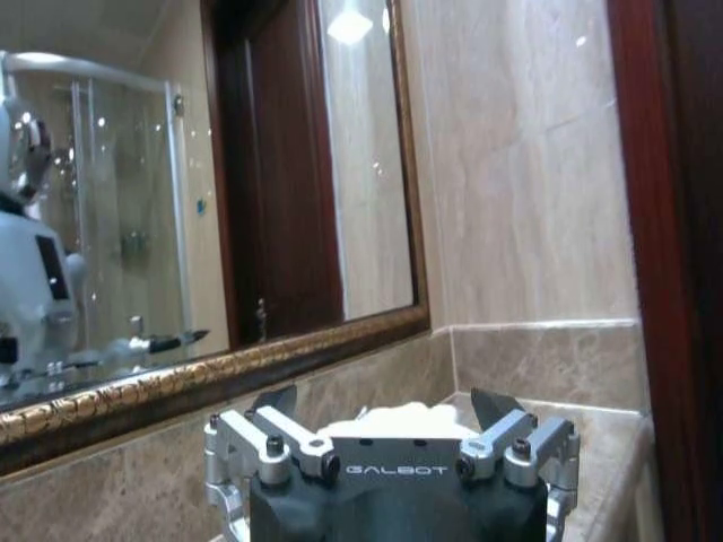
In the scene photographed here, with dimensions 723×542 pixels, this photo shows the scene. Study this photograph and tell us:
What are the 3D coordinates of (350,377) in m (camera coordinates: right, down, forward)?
(-0.028, 0.134, 0.637)

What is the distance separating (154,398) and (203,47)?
163.4 cm

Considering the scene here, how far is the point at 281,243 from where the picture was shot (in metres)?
1.47

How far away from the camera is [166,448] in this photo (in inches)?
16.77

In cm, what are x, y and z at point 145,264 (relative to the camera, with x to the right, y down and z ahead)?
(-79.4, -2.4, 131.2)

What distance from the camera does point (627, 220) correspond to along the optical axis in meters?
0.64

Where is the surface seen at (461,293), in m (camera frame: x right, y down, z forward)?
(0.221, 0.033, 0.864)

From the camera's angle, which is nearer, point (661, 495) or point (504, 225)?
point (661, 495)

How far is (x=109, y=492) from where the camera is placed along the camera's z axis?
0.38 m

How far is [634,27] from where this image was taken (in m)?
0.60

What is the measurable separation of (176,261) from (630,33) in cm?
193.4

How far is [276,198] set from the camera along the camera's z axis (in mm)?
1490

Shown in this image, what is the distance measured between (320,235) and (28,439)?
90.8 centimetres

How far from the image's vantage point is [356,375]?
646mm

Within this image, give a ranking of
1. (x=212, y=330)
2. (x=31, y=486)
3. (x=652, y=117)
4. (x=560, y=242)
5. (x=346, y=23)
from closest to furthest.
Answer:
(x=31, y=486) < (x=652, y=117) < (x=560, y=242) < (x=346, y=23) < (x=212, y=330)

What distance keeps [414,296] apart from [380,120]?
428mm

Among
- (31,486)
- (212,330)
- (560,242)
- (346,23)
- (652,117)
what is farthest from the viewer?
(212,330)

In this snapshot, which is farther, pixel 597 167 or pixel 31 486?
pixel 597 167

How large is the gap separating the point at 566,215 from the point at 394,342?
0.38m

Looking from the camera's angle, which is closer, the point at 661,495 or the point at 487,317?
the point at 661,495

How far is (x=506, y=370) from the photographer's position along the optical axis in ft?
2.56

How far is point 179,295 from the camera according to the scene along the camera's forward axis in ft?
6.17

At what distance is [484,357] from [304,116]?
0.92 meters
